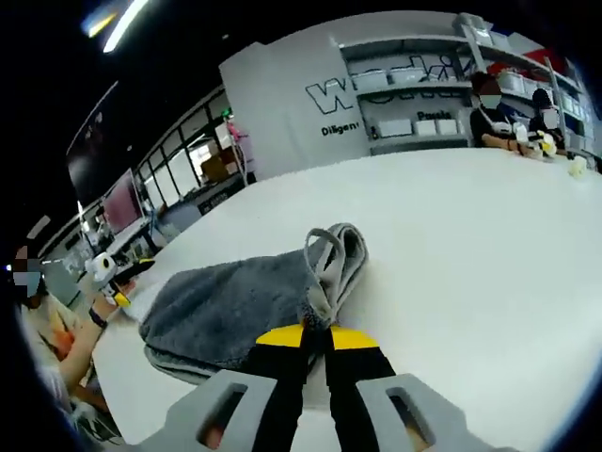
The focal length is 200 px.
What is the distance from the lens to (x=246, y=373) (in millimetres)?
61

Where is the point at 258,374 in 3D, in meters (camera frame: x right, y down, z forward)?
(-0.021, 0.054, 0.062)

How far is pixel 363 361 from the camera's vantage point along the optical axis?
2.76 inches

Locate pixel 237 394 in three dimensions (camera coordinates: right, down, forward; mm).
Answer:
(-28, 60, 54)

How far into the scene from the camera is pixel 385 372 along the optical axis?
0.202ft

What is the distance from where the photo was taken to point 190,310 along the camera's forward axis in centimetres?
18.7

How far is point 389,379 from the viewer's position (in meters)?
0.057

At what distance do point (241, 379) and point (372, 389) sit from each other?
0.158 ft

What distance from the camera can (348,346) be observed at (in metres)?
0.083

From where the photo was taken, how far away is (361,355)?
0.243 ft

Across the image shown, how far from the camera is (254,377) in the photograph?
59mm

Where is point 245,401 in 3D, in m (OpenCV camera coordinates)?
(-0.023, 0.057, 0.048)

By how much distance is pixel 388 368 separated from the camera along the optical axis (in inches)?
2.49
